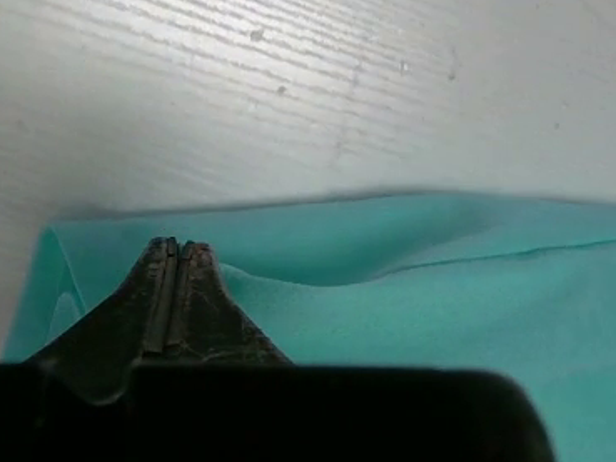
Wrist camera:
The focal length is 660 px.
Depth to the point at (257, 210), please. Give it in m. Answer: 0.218 meters.
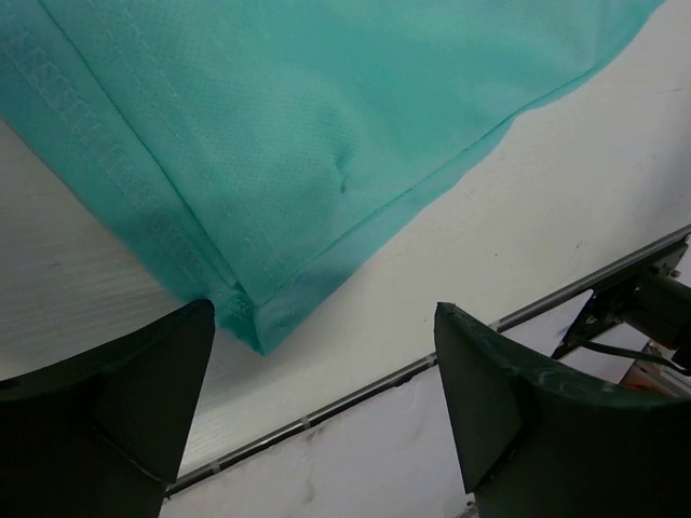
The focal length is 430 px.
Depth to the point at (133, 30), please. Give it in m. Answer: 0.102 meters.
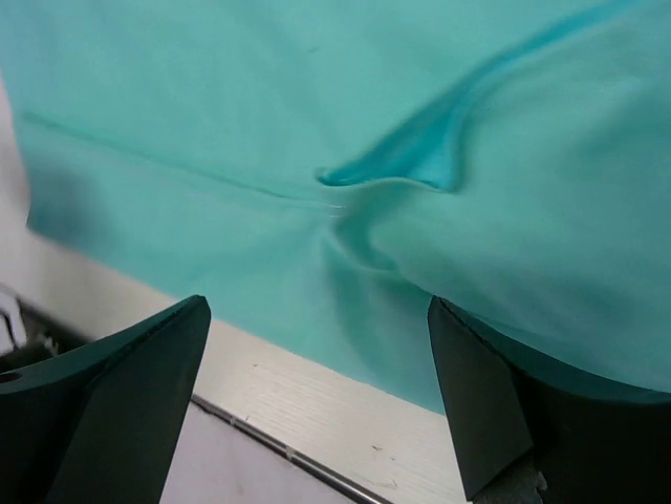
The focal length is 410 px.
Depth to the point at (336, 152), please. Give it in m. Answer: 0.216 meters.
